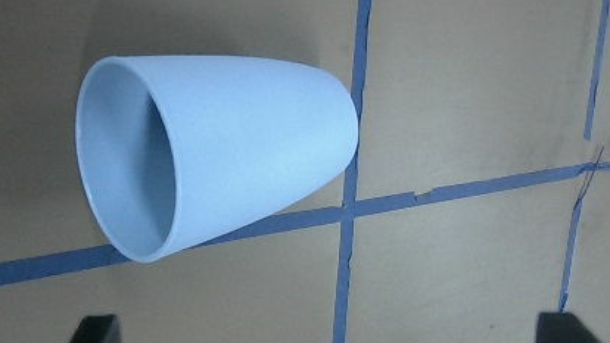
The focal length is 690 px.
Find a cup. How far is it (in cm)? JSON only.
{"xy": [198, 145], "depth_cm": 24.0}
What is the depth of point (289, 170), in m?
0.274
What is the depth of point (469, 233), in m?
0.467
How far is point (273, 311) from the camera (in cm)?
37.6
